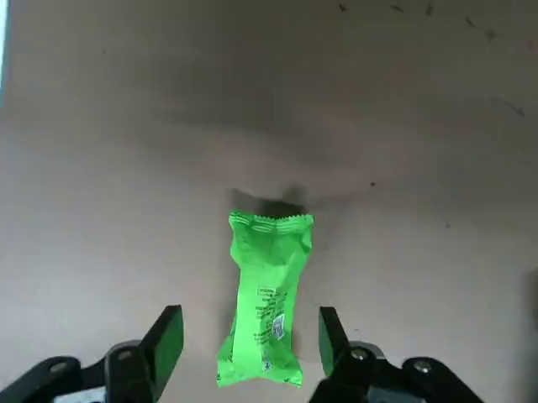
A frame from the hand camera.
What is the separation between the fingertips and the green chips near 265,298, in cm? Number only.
3.1
